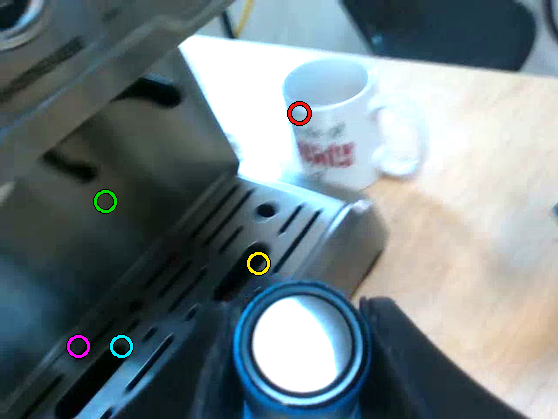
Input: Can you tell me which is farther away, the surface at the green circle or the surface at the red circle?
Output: surface at the red circle
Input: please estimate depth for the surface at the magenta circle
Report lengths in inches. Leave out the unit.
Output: 13.6
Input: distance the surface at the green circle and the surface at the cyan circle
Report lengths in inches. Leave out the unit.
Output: 3.7
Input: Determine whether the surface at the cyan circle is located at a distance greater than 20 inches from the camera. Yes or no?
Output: No
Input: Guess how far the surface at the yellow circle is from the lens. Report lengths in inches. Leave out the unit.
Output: 14.6
